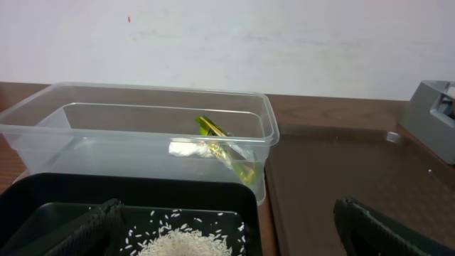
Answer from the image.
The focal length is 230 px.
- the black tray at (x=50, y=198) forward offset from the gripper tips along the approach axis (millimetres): 142
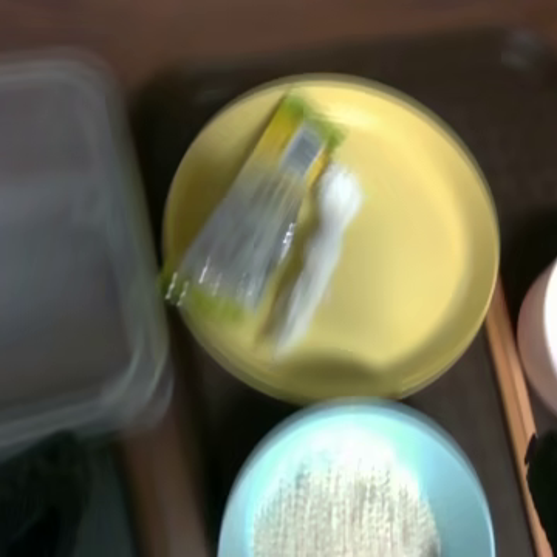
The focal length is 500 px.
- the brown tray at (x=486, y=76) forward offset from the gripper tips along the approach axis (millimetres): 301
